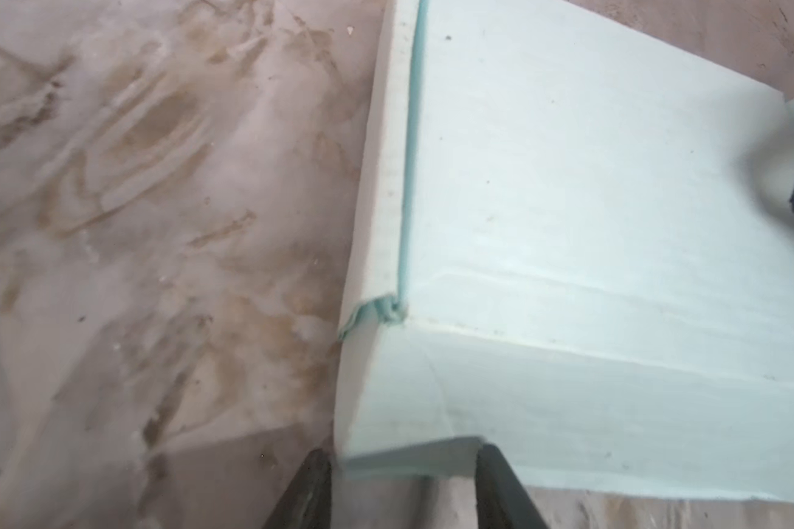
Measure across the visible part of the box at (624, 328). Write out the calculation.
Real span ≈ 13.5 cm
Edge pixels: (612, 491), (647, 36)
Span in the image = √((647 − 612)² + (491 − 36)²) = 456 px
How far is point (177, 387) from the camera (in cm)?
9.7
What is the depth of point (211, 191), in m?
0.116
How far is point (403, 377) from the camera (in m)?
0.084
